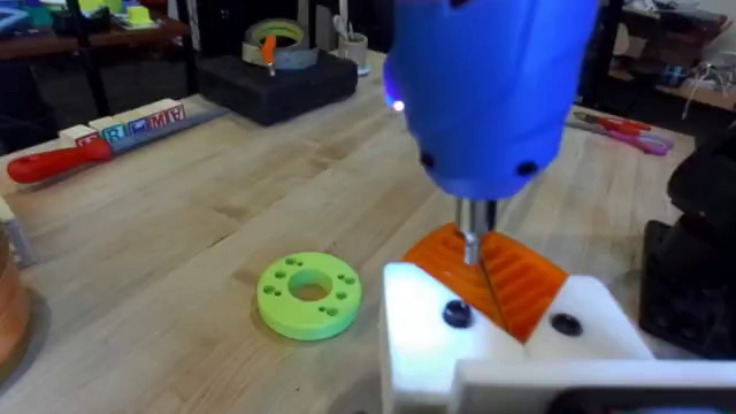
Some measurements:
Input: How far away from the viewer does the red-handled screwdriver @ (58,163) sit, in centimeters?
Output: 47.3 centimeters.
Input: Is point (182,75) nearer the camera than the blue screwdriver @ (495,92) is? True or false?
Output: False.
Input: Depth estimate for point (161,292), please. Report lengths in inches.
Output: 14.3 inches.
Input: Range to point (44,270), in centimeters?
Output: 37.1 centimeters.
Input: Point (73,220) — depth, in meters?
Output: 0.429 meters.
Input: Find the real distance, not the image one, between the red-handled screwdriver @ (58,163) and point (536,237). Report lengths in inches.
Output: 21.7 inches.
